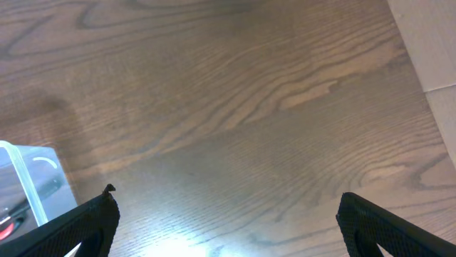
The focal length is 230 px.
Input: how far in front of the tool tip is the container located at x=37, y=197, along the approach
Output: Approx. 151 mm
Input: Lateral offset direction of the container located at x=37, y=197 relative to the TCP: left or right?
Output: Left
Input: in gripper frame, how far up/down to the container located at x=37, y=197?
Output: Down by 128 mm
